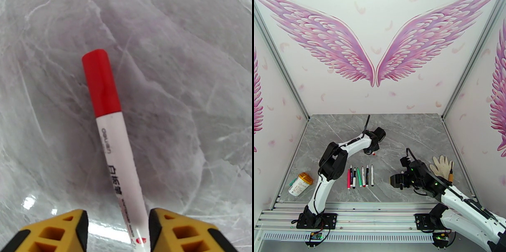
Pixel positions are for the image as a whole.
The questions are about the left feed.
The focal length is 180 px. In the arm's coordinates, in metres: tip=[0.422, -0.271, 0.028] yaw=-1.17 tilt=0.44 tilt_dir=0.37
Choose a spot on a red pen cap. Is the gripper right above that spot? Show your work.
Red pen cap: at (101, 83)
Spot straight below the gripper: (123, 211)
Error right in the picture ≈ -0.013 m
Error up in the picture ≈ 0.074 m
Picture right, in the arm's axes = (cos(yaw), sin(yaw)) = (cos(-1.17), sin(-1.17)) = (0.390, -0.921)
Picture up, in the arm's axes = (-sin(yaw), cos(yaw)) = (0.921, 0.390)
Move = error right × picture right + error up × picture up = -0.013 × (0.390, -0.921) + 0.074 × (0.921, 0.390) = (0.063, 0.041) m
Goal = tip + move = (0.422, -0.271) + (0.063, 0.041) = (0.485, -0.230) m
Distance to move = √(0.063² + 0.041²) = 0.075 m
Lined up (within 0.02 m)? 0.075 ≥ 0.02, so no
